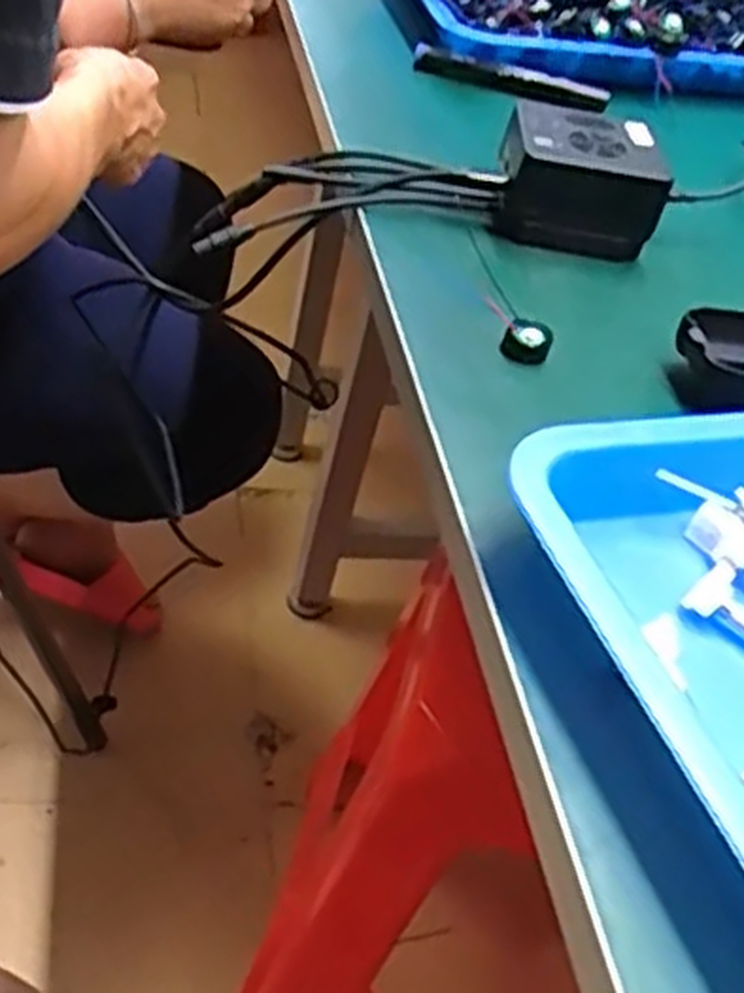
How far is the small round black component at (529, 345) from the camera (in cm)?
48.3
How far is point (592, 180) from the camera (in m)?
0.548
